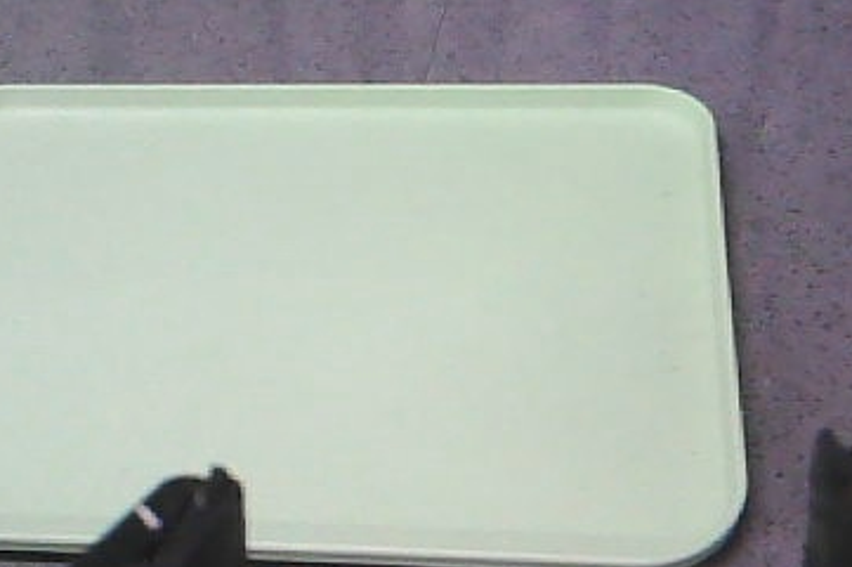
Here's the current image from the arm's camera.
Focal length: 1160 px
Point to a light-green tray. column 293, row 308
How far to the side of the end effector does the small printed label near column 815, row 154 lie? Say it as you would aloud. can't see any small printed label
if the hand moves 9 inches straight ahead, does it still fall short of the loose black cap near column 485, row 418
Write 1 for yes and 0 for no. not found
